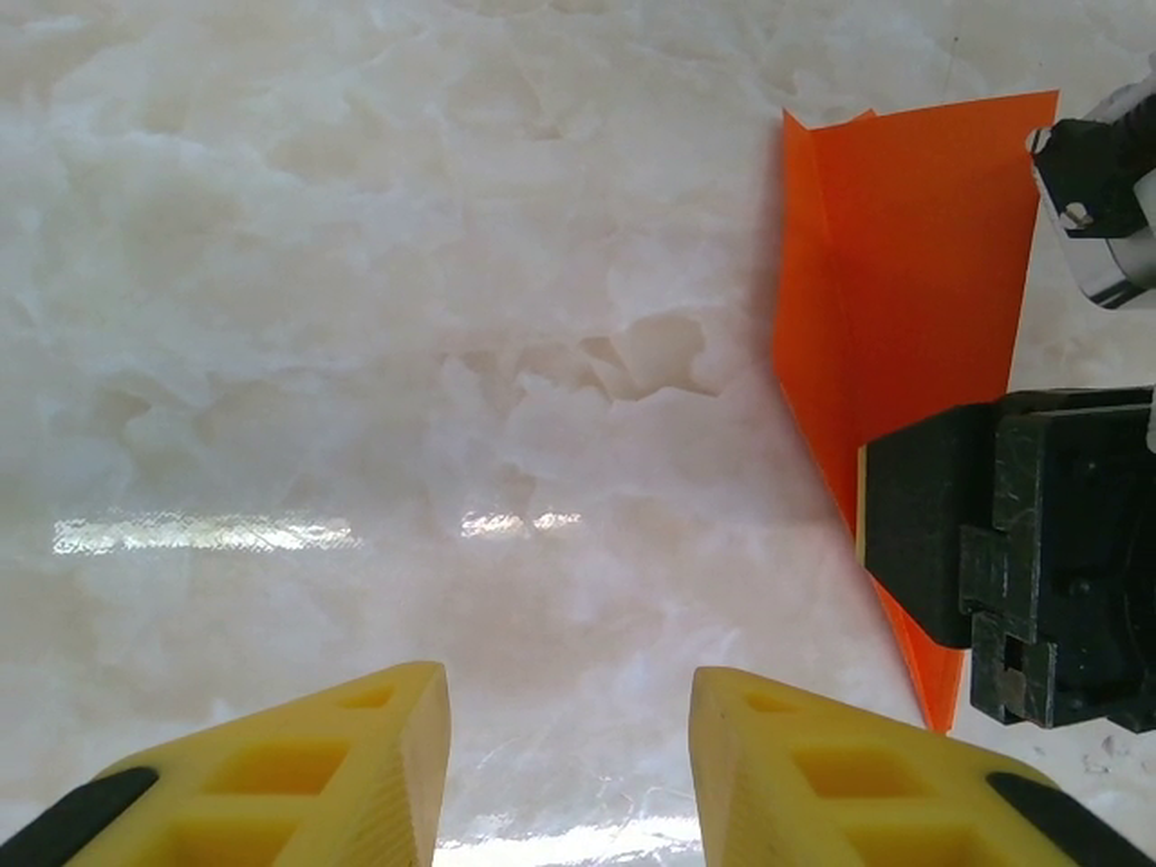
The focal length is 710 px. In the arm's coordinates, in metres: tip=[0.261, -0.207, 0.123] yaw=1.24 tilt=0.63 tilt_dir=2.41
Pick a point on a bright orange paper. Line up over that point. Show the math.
Bright orange paper: at (876, 351)
Going straight down, the gripper lands at: (463, 603)
Error right in the image ≈ 0.127 m
Error up in the image ≈ 0.077 m
Image right, in the arm's axes = (cos(yaw), sin(yaw)) = (cos(1.24), sin(1.24)) = (0.325, 0.946)
Image up, in the arm's axes = (-sin(yaw), cos(yaw)) = (-0.946, 0.325)
Move = error right * image right + error up * image up = 0.127 * (0.325, 0.946) + 0.077 * (-0.946, 0.325) = (-0.032, 0.145) m
New position = tip + move = (0.261, -0.207) + (-0.032, 0.145) = (0.229, -0.062) m
Distance to move = sqrt((-0.032)^2 + 0.145^2) = 0.148 m
Already lined up (within 0.02 m)? 0.148 >= 0.02, so no
